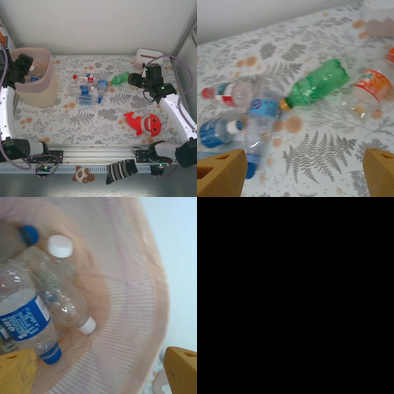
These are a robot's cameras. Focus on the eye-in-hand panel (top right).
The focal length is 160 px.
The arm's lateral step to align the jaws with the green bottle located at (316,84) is 2 cm to the right.
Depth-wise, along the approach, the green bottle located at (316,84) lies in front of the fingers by 23 cm.
